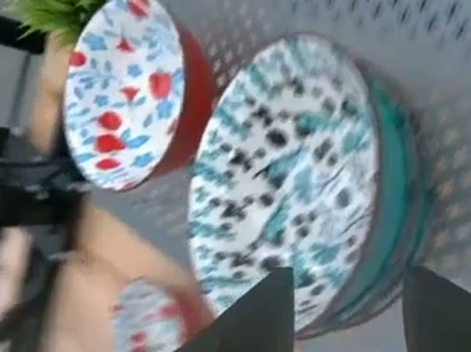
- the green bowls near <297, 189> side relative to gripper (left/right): Left.
